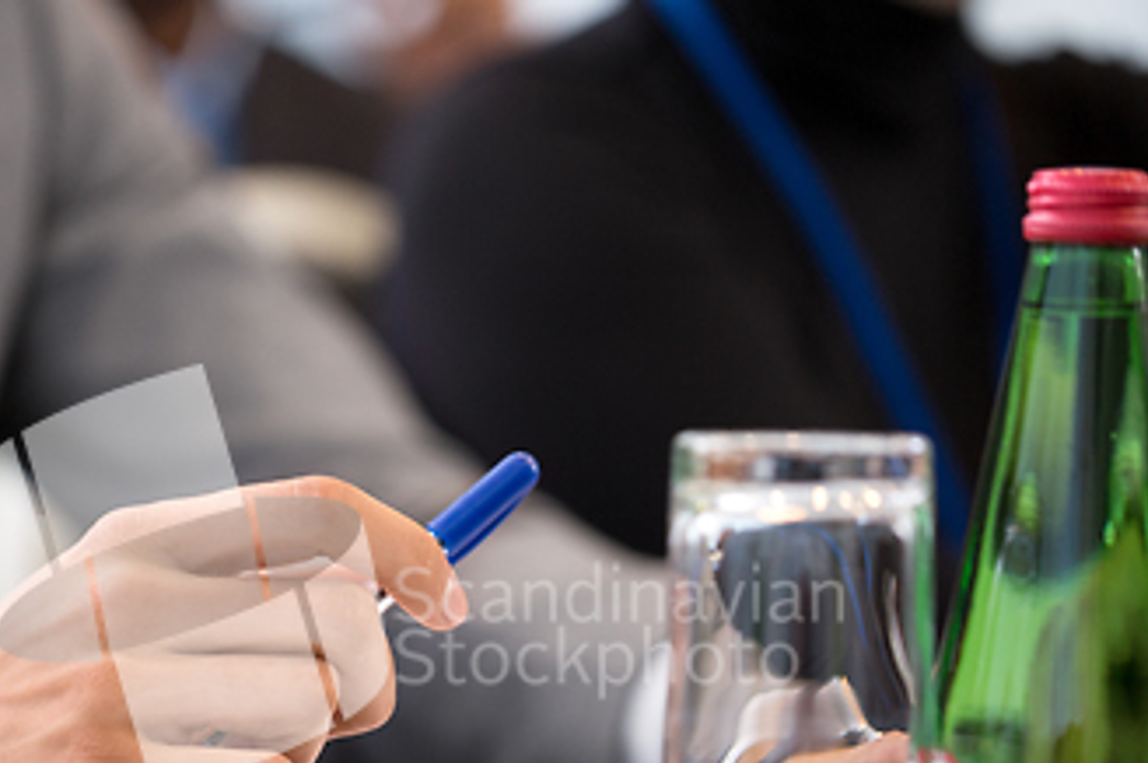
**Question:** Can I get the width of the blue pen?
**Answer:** 12 mm

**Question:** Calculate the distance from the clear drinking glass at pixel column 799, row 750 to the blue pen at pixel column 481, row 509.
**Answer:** 133 mm

